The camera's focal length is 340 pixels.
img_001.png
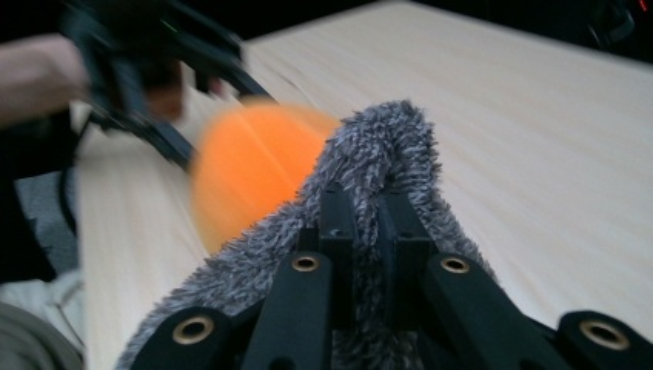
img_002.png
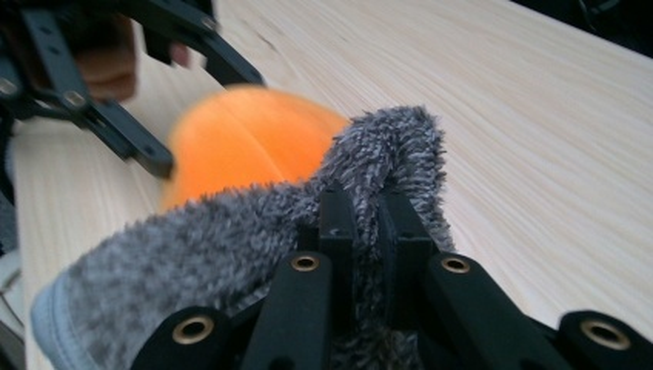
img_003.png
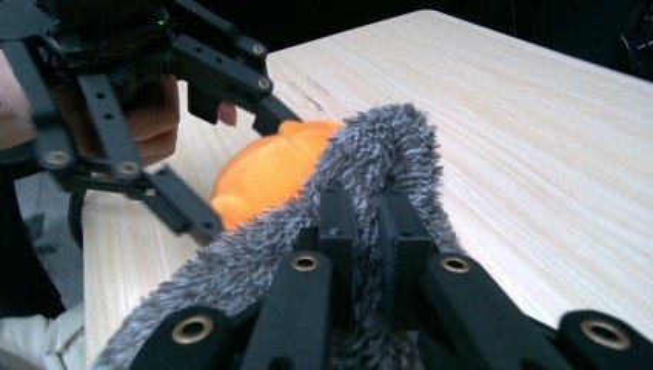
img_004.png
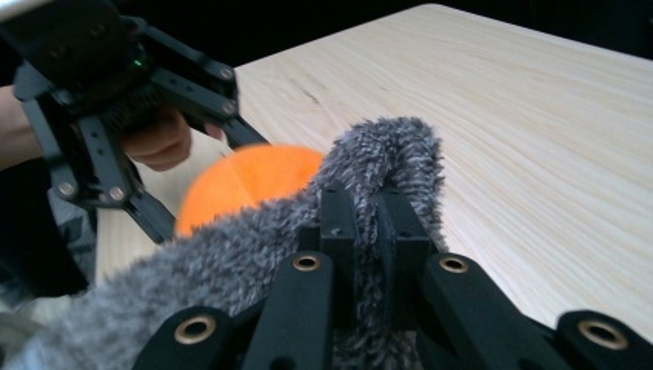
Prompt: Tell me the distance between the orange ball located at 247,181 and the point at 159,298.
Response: About 5.8 cm.

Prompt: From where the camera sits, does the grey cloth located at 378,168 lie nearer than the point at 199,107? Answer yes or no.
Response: Yes.

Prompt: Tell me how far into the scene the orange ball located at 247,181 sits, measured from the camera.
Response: I'd estimate 13.1 cm.

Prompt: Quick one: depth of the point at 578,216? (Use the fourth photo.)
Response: About 24.2 cm.

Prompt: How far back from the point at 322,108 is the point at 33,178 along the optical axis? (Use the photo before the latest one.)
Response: It's 106.3 cm deeper.

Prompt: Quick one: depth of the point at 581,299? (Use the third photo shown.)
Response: That's 21.2 cm.

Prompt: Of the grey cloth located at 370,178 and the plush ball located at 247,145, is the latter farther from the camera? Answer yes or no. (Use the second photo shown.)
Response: Yes.

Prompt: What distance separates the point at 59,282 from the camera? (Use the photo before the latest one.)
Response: Close to 105.9 cm.

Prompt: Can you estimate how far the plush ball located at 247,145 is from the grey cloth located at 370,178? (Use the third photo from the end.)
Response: Estimated: 4.9 cm.

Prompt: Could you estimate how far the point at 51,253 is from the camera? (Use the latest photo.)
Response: The depth is 43.5 cm.

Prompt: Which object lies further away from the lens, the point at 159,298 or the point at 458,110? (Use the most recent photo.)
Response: The point at 458,110, by depth.

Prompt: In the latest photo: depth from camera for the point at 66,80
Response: 16.3 cm from the camera.

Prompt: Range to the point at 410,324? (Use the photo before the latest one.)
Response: I'd say 7.7 cm.

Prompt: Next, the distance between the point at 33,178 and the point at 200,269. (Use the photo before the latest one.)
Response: Around 186.1 cm, point to point.

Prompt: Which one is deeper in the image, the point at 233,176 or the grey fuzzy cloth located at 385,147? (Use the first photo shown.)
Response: It's the point at 233,176.

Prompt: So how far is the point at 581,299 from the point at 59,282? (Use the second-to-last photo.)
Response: I'd say 134.2 cm.

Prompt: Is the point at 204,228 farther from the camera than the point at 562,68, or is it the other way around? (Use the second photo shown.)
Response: The point at 562,68, by depth.

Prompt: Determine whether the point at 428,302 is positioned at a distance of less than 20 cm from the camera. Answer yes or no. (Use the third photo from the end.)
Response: Yes.

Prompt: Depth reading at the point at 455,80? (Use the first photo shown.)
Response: The camera is 40.8 cm from the point at 455,80.

